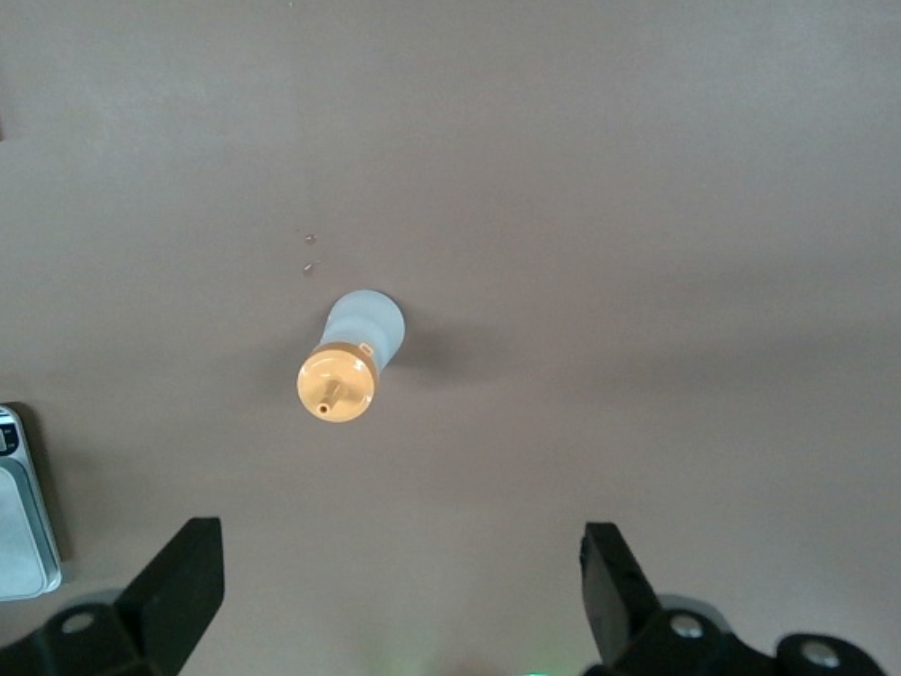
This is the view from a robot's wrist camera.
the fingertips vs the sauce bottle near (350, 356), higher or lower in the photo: Lower.
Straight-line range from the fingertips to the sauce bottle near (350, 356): 26.1 cm.
